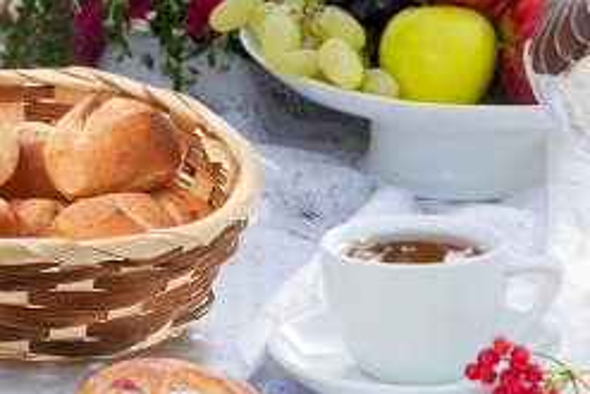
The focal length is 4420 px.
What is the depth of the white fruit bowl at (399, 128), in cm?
248.4
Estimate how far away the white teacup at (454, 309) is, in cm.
221.6
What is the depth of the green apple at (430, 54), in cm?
247.5
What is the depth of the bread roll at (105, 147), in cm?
233.4
